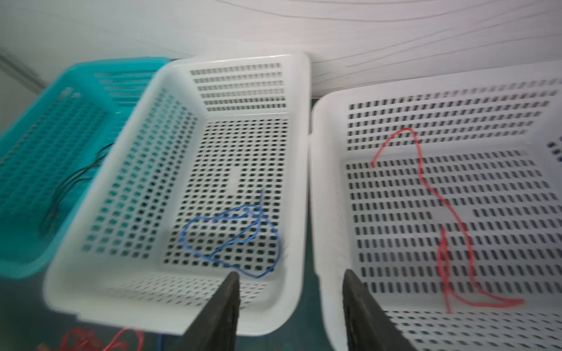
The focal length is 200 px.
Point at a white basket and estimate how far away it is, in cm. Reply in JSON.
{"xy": [211, 143], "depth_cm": 38.4}
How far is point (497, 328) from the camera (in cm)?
17.0
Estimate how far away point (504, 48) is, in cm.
29.3
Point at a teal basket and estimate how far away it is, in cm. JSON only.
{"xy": [75, 120], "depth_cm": 41.3}
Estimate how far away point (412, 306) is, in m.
0.22
